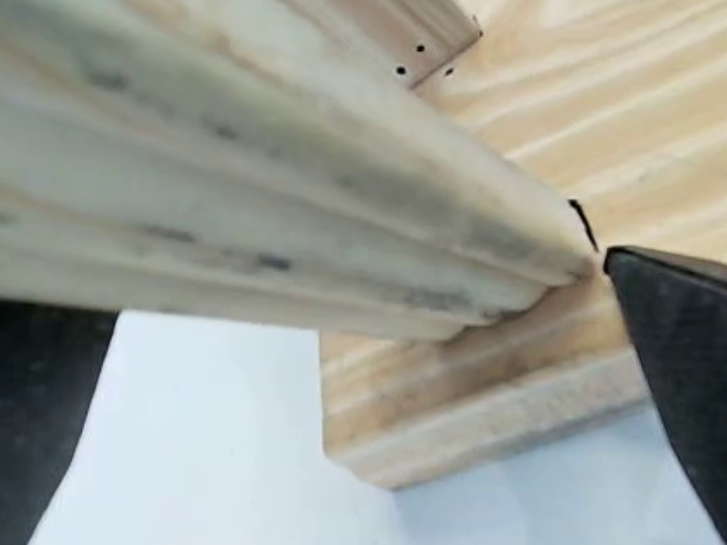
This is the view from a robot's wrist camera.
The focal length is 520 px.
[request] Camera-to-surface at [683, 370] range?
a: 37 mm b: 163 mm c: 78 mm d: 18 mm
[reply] c
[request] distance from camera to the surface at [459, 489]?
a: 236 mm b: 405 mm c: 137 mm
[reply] c
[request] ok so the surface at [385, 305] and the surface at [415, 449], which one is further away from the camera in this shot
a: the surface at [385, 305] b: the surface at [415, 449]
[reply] b
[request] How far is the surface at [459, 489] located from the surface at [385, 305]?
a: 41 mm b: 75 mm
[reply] b
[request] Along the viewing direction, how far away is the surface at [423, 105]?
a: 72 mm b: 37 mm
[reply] a
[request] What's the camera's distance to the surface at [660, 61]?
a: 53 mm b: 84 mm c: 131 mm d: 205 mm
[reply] c
